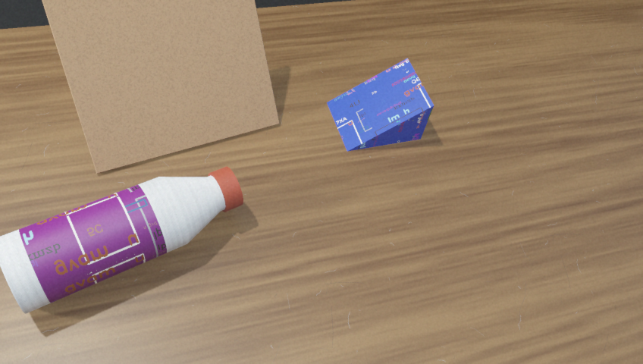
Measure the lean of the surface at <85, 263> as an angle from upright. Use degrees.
34
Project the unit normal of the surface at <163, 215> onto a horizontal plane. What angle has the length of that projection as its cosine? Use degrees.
56
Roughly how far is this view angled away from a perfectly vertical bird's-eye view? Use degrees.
37
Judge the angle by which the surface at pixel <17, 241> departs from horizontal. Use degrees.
13
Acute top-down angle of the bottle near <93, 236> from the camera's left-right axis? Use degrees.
32
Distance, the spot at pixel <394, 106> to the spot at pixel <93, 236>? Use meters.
0.256
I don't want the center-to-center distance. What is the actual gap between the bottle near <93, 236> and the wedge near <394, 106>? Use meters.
0.108
